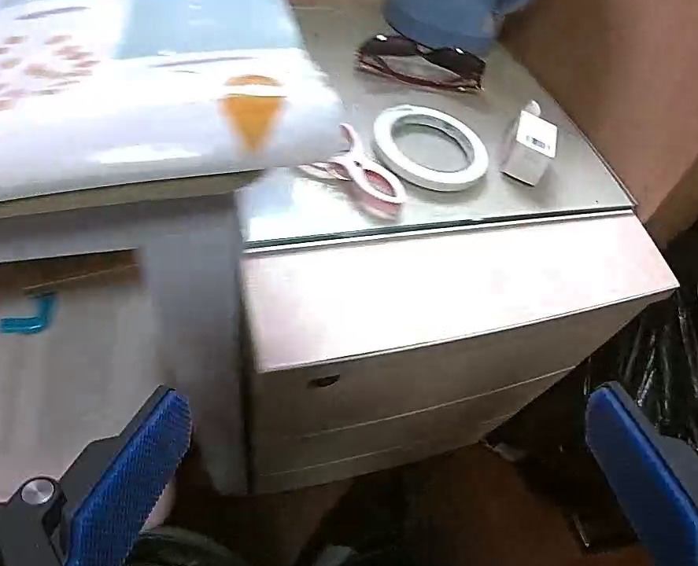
1. Under 20 centimeters from the camera, the low cabinet @ (x=430, y=307)?
no
2. At which pixel can you see the small white box, and how far away, in centimetres?
(x=529, y=142), 39.7 centimeters
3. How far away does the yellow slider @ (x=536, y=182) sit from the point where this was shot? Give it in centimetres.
no yellow slider visible
4. Give me the direct distance from pixel (x=75, y=184) to pixel (x=32, y=473). Give it in centimetres.
~22.5 centimeters
